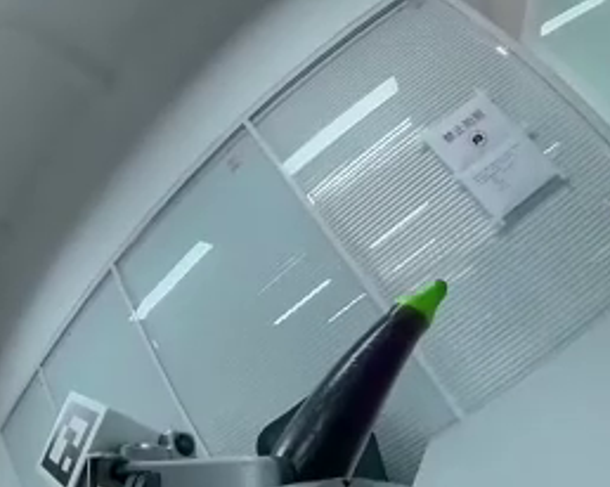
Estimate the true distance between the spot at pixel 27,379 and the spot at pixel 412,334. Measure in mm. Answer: about 3344 mm
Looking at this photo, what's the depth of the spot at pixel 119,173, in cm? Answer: about 226.7 cm
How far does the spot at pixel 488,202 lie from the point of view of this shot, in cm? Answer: about 129.8 cm
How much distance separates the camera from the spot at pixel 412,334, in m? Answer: about 0.182 m
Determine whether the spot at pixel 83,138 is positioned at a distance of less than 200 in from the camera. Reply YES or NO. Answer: YES
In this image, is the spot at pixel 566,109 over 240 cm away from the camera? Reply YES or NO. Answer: NO
